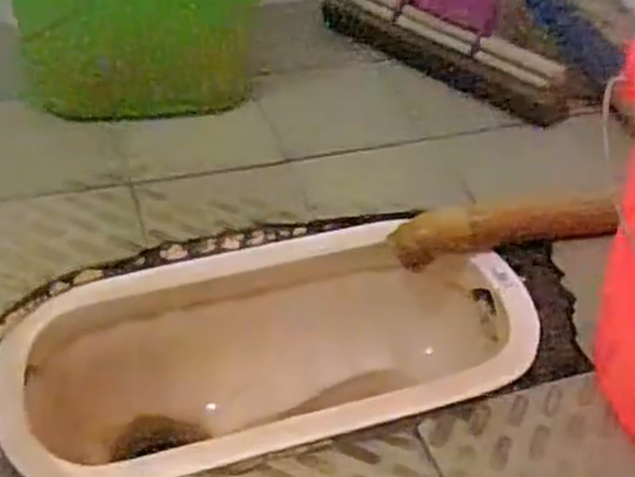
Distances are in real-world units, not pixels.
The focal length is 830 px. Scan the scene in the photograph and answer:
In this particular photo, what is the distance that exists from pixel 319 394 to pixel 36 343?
34.0 cm

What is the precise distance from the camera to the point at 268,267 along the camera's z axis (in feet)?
3.152

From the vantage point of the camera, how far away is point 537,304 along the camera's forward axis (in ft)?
2.963

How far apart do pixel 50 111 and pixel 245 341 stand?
39.3 cm

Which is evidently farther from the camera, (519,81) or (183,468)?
(519,81)

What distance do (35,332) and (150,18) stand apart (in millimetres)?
448

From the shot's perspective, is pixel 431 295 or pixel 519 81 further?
pixel 519 81

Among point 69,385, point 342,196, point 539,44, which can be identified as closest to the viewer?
point 69,385

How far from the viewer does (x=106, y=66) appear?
1.075m

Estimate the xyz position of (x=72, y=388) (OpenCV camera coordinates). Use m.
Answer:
(-0.268, 0.164, 0.911)

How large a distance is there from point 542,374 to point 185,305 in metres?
0.398

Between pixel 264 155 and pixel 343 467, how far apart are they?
0.482 metres

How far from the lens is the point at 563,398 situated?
788mm

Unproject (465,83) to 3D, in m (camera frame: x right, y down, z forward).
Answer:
(0.203, -0.212, 1.136)

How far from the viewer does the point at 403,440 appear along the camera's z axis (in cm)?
75.3

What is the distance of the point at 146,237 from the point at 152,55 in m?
0.288

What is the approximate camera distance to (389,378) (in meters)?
1.001

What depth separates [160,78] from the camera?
3.600 ft

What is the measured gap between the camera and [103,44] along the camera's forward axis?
1.066m

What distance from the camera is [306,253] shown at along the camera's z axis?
37.98 inches

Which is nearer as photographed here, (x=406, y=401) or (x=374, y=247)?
(x=406, y=401)

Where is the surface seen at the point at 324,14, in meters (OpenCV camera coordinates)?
(0.010, -0.334, 1.236)

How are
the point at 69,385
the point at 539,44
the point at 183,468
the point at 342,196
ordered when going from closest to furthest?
the point at 183,468 → the point at 69,385 → the point at 342,196 → the point at 539,44
